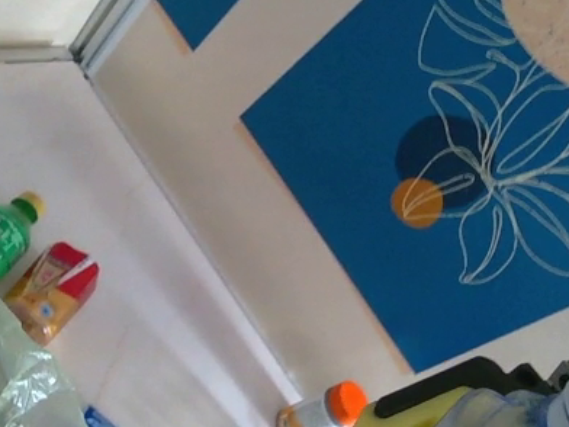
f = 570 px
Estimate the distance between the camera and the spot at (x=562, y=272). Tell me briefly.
Somewhere near 0.646 m.
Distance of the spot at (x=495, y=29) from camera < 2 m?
Yes.
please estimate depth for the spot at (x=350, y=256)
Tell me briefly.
0.756 m.
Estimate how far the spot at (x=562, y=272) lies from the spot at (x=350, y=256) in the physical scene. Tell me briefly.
Close to 0.244 m.
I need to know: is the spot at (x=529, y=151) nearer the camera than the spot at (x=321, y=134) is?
Yes.
